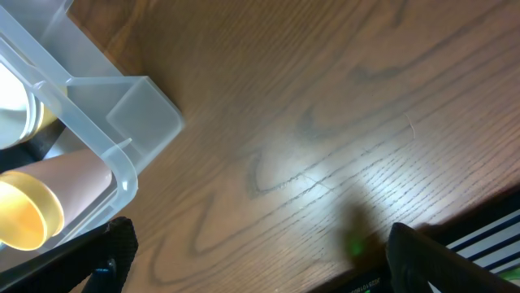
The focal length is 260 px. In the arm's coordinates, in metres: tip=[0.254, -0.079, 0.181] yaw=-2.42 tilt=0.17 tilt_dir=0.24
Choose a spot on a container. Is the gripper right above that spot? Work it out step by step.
Container: at (114, 108)
Spot straight below the gripper: (286, 115)
Error right in the image ≈ -0.195 m
Error up in the image ≈ 0.001 m
Image right, in the arm's axes = (cos(yaw), sin(yaw)) = (cos(-2.42), sin(-2.42)) = (-0.751, -0.661)
Image up, in the arm's axes = (-sin(yaw), cos(yaw)) = (0.661, -0.751)
Move = error right · image right + error up · image up = -0.195 · (-0.751, -0.661) + 0.001 · (0.661, -0.751) = (0.147, 0.128) m
Target = tip + move = (0.254, -0.079) + (0.147, 0.128) = (0.401, 0.049) m
Distance to move = √(0.147² + 0.128²) = 0.195 m
Lined up (within 0.02 m)? 0.195 ≥ 0.02, so no
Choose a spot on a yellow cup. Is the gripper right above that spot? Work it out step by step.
Yellow cup: at (31, 211)
Spot straight below the gripper: (286, 115)
Error right in the image ≈ -0.212 m
Error up in the image ≈ -0.067 m
Image right, in the arm's axes = (cos(yaw), sin(yaw)) = (cos(-2.42), sin(-2.42)) = (-0.751, -0.661)
Image up, in the arm's axes = (-sin(yaw), cos(yaw)) = (0.661, -0.751)
Move = error right · image right + error up · image up = -0.212 · (-0.751, -0.661) + (-0.067) · (0.661, -0.751) = (0.115, 0.190) m
Target = tip + move = (0.254, -0.079) + (0.115, 0.190) = (0.369, 0.111) m
Distance to move = √(0.115² + 0.190²) = 0.222 m
Lined up (within 0.02 m)? 0.222 ≥ 0.02, so no
